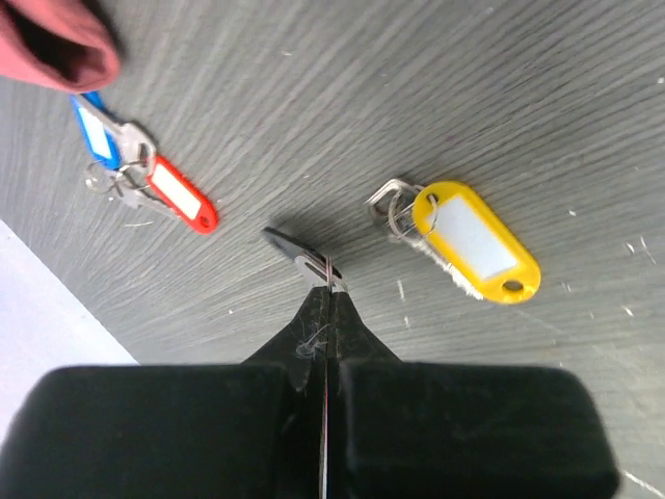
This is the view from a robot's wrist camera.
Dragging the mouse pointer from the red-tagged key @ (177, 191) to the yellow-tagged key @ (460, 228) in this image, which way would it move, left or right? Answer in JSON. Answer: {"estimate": "right"}
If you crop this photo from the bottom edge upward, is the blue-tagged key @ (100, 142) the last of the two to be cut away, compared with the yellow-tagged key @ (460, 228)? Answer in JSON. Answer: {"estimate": "yes"}
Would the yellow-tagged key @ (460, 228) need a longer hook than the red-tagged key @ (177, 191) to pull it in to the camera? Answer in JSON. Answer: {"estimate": "no"}
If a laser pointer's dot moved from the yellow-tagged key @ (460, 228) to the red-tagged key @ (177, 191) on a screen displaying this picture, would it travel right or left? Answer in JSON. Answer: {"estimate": "left"}
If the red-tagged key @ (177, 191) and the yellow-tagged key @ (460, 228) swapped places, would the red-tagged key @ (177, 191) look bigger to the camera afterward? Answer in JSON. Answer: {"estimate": "yes"}
